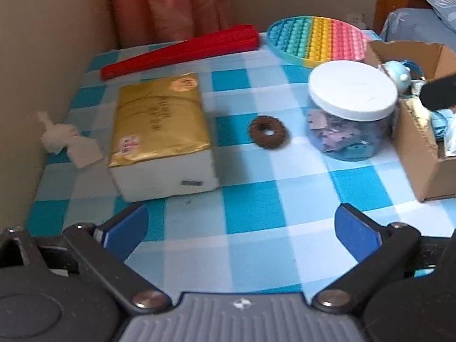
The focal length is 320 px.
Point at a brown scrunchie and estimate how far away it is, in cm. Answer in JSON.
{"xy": [262, 124], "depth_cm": 36.7}
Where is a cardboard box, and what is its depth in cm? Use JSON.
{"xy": [433, 175], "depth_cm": 25.2}
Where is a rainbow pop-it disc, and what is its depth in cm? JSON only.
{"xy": [309, 42], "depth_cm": 53.0}
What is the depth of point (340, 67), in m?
0.345
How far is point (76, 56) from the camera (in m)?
0.469
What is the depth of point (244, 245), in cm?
26.3
